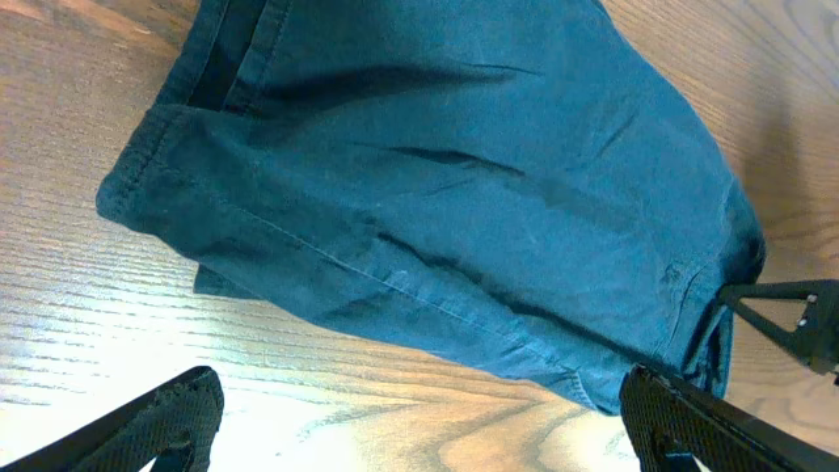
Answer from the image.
Question: distance gripper fingertips→the cloth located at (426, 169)? [mm]
Answer: 187 millimeters

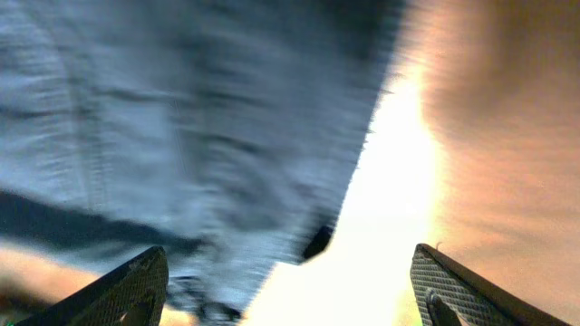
Question: distance gripper fingertips→the cloth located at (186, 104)? [mm]
Answer: 67 millimeters

